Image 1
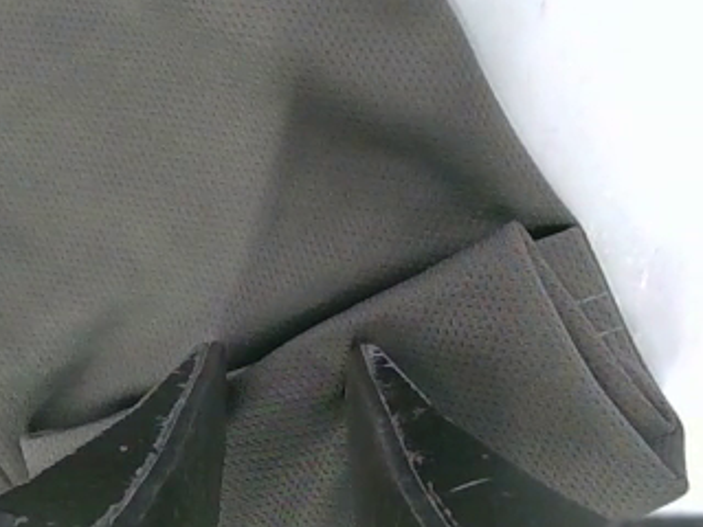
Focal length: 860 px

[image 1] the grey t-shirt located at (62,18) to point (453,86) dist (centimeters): 7.0
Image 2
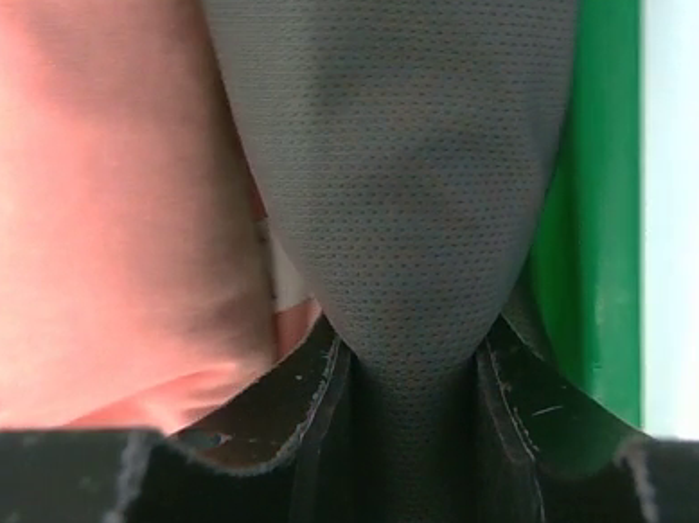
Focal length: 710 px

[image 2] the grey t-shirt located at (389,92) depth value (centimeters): 10.5
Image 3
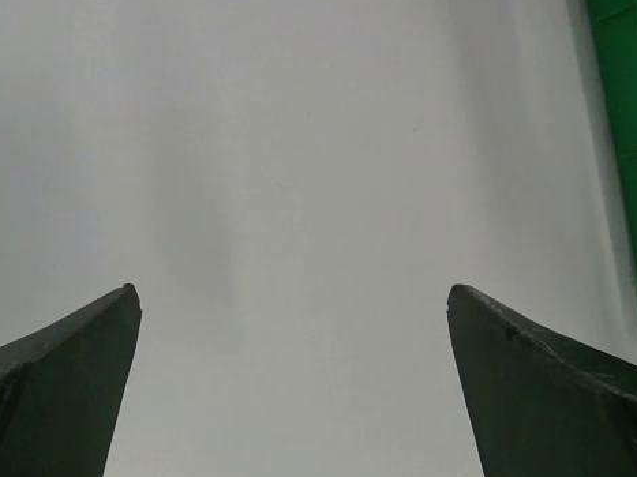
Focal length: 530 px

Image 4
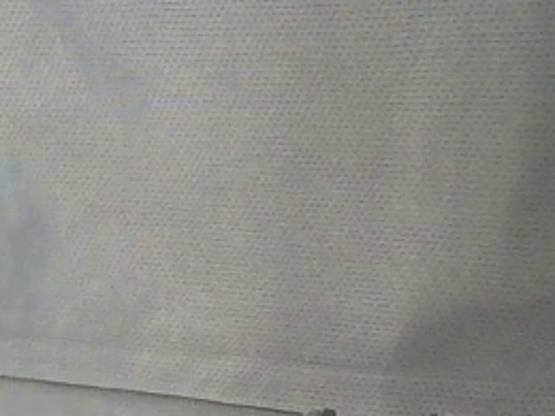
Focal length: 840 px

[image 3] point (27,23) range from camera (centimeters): 28.3
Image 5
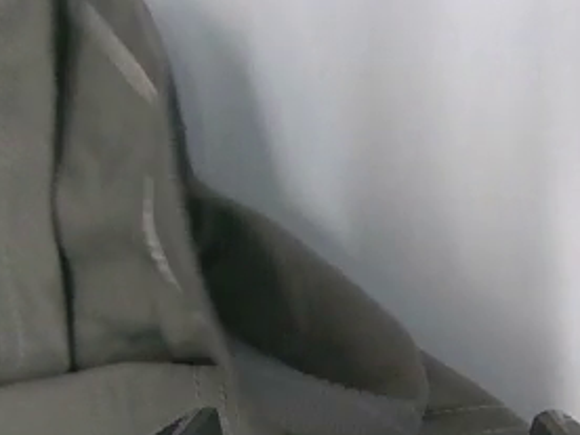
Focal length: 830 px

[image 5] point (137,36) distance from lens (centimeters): 21.8
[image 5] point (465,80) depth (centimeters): 22.1
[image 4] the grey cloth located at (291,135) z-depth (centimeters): 18.5
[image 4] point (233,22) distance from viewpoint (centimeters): 19.0
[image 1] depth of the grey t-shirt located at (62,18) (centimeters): 15.0
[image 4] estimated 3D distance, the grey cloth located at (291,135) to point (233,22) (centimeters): 2.7
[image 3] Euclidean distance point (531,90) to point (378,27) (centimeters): 15.3
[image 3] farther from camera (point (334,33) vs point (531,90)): point (531,90)
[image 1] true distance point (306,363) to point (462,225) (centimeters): 3.7
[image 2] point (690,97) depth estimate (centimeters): 17.5
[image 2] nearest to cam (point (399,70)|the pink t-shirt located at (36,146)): point (399,70)
